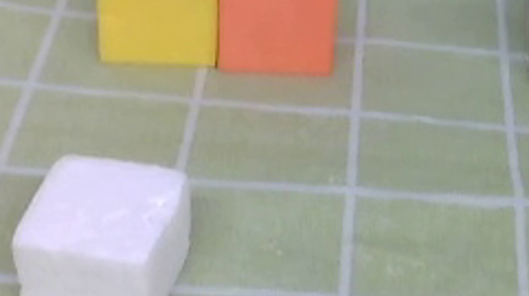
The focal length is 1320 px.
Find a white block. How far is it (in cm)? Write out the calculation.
Location: (97, 237)
Edges: (17, 226), (185, 258)
Apparent size = sqrt((185 - 17)**2 + (258 - 226)**2) = 171 px
Real size ~ 4.2 cm
Distance = focal length * real size / apparent size = 1320 * 4.2 / 171 = 32.4 cm
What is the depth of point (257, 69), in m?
0.42
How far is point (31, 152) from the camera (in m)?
0.38
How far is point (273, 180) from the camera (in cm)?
38.0
